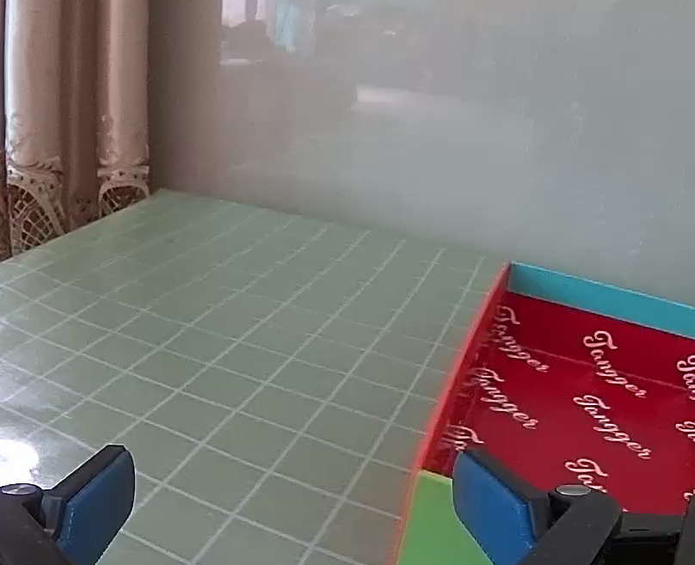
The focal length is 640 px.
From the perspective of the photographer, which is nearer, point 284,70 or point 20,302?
point 20,302

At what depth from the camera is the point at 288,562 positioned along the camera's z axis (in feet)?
0.78

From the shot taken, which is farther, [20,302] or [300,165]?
[300,165]

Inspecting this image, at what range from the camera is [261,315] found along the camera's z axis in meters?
0.43

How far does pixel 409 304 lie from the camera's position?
1.556 feet

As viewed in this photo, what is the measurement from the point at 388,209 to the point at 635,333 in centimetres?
31.8

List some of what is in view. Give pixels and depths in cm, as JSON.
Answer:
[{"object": "glossy grey wall", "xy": [510, 11], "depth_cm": 55.0}, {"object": "green grid-patterned table", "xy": [208, 345], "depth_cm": 38.7}]

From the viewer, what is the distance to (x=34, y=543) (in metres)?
0.07

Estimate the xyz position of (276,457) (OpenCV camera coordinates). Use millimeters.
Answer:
(-33, 84, 297)

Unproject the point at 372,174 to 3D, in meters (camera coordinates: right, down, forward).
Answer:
(0.026, -0.110, 0.651)

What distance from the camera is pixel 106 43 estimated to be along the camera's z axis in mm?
630

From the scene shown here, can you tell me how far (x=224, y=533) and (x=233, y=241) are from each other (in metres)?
0.34

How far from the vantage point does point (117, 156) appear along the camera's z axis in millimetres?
677

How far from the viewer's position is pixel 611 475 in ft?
0.99

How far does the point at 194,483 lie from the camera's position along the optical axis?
27.2cm

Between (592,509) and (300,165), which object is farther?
(300,165)

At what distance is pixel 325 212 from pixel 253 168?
9.7 cm

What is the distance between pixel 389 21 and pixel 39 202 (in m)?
0.41
